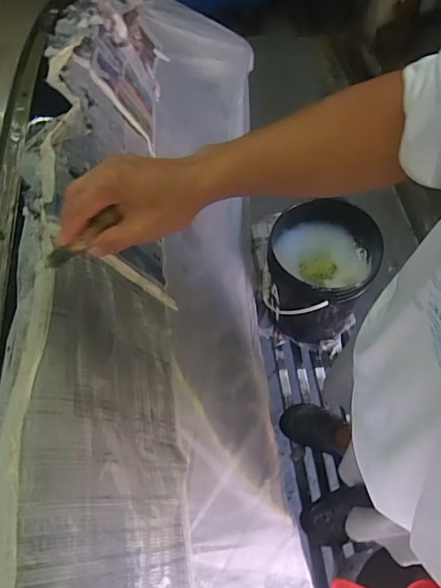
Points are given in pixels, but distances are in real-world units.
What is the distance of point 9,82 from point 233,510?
2.605 ft

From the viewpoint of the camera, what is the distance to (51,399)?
1.511ft

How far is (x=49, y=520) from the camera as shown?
0.408 metres

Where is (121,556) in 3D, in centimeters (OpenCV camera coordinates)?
(-10.0, 26.4, 45.4)

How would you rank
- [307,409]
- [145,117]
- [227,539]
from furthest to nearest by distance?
[307,409]
[145,117]
[227,539]

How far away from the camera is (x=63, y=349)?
0.494m

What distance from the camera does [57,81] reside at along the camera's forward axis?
28.47 inches

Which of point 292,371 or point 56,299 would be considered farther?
point 292,371

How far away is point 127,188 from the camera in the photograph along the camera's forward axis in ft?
1.320

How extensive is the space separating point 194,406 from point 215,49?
121.1cm

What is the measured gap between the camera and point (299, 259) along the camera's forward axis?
1313mm

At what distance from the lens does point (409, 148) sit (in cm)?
37.8

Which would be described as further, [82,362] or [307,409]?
[307,409]

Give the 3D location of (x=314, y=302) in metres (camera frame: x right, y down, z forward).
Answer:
(0.247, 0.023, 1.187)

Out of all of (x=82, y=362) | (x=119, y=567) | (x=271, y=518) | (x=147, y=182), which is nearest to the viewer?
(x=147, y=182)

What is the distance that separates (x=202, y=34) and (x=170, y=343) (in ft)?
3.812

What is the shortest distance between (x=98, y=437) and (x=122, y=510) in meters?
0.079

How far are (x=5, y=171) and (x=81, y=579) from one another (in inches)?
19.48

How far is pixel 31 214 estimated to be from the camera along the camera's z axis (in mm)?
560

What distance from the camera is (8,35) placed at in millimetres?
1130

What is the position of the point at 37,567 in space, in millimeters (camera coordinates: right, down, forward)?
(-157, 234, 387)

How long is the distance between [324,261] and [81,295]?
90.9cm
